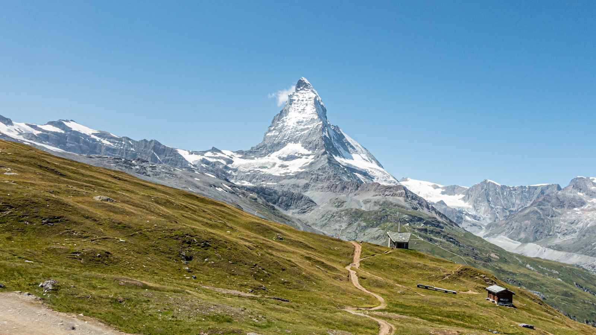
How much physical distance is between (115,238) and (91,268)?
13.1 meters

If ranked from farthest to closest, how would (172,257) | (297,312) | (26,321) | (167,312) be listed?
(172,257)
(297,312)
(167,312)
(26,321)

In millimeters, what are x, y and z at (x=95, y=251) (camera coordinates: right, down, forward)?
(-30363, 12575, 55844)

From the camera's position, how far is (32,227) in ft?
189

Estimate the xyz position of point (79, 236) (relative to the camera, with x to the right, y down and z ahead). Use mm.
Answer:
(-35226, 11100, 60250)

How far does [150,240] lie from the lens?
224ft

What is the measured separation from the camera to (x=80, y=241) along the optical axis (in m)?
58.6

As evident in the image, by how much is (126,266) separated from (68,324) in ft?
74.6

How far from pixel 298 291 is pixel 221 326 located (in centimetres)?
3392

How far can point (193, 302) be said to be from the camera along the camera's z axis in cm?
4591

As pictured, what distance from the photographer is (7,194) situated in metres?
63.2

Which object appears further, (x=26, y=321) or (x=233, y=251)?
(x=233, y=251)

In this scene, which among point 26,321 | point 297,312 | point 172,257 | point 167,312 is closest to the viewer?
point 26,321

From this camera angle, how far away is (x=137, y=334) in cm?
3516

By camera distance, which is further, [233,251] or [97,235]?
[233,251]

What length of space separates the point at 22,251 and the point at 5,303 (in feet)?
58.2

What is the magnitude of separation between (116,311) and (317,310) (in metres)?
30.7

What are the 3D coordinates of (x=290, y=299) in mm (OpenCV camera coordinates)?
(-1244, 22611, 63875)

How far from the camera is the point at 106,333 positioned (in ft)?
111

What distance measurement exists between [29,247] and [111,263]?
10827 millimetres

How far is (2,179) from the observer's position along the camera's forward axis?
7275cm

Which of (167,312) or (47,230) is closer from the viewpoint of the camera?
(167,312)

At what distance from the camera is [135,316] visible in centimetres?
3841
